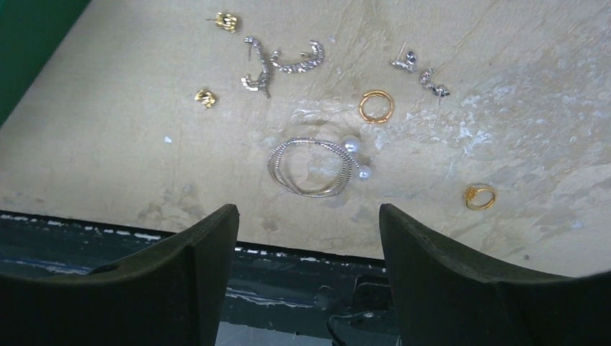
[INFO] required lateral move for the green jewelry box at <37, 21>: left
[INFO] TCP lateral offset to the pearl bead at <351, 142> (inches; count right as positive): +1.2
[INFO] side offset from the jaws to the gold stud at <204, 96> (inches; use signs: + is right): -2.8
